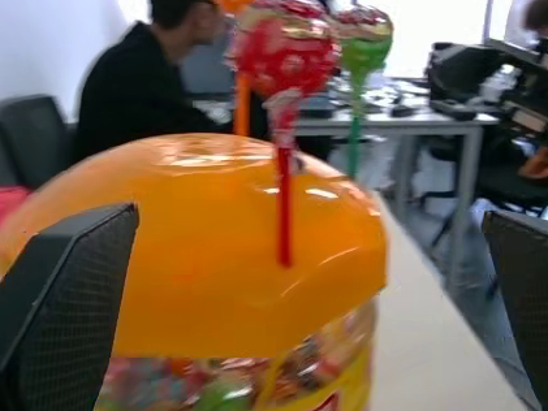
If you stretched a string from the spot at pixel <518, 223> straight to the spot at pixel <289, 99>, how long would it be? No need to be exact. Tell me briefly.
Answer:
My estimate is 0.07 metres.
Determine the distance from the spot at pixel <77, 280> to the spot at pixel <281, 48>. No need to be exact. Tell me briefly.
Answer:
Looks like 0.08 metres.
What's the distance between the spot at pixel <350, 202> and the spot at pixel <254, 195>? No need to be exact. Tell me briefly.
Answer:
The distance is about 0.04 metres.
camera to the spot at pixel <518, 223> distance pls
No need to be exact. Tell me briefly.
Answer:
Depth: 0.09 metres.
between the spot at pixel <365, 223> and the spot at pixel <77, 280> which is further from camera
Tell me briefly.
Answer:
The spot at pixel <365, 223> is the farther one.
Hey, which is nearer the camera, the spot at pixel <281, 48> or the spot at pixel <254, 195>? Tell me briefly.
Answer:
the spot at pixel <281, 48>
